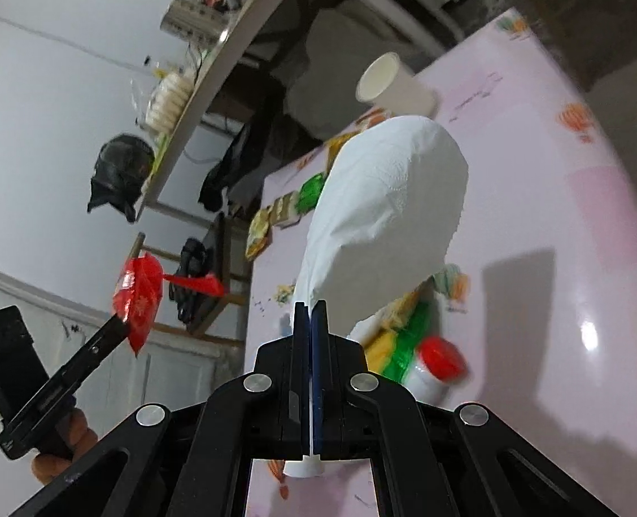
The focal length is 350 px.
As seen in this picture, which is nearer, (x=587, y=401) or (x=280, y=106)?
(x=587, y=401)

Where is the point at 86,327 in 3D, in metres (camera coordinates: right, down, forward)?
(-1.201, 0.383, 1.488)

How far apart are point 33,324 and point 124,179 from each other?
3.415ft

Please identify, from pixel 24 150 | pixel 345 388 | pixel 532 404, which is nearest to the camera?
pixel 345 388

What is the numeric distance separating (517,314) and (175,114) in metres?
0.996

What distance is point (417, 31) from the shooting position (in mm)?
601

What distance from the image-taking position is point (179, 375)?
1724 millimetres

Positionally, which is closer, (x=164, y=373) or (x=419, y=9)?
(x=419, y=9)

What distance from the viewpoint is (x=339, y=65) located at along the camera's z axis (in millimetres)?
1125

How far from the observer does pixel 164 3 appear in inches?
58.03

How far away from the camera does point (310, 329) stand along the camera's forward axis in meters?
0.110

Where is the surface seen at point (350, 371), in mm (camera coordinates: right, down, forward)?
(9, 32, 93)

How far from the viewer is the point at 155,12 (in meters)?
1.526

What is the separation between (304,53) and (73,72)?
163.8 centimetres

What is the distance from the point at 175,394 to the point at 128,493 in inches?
75.69

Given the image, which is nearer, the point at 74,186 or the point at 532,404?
the point at 532,404

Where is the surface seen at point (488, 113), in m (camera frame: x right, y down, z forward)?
(0.180, -0.149, 0.310)

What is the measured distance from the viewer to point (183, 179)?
1.567m

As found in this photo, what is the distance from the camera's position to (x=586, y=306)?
7.28 inches

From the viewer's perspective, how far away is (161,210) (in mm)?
1221

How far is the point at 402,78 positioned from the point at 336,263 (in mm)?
306

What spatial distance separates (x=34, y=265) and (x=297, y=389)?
1.752 meters

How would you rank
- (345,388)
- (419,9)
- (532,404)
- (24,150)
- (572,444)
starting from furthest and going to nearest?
1. (24,150)
2. (419,9)
3. (532,404)
4. (572,444)
5. (345,388)
